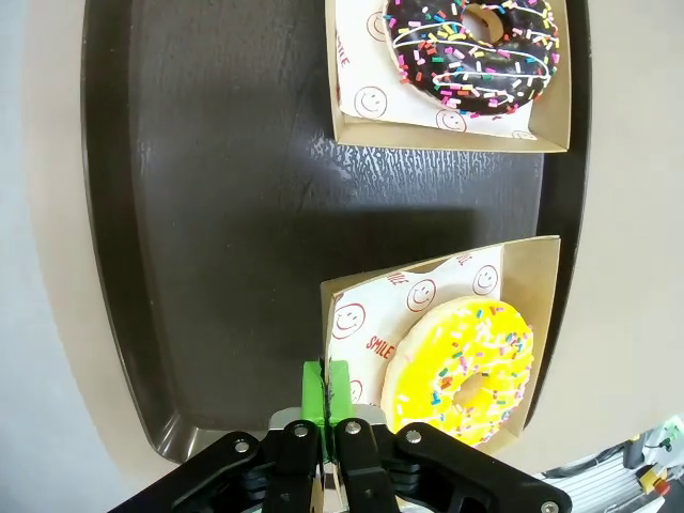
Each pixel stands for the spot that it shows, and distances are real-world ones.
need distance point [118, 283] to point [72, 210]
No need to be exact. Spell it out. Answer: six centimetres
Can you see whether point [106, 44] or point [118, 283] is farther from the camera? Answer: point [118, 283]
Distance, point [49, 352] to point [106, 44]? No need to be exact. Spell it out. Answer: twenty-two centimetres
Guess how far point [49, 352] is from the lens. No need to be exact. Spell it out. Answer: twenty-four centimetres
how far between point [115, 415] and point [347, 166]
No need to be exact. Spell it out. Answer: twenty-six centimetres
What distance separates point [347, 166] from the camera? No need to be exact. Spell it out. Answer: twenty-one centimetres
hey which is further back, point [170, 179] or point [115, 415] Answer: point [115, 415]
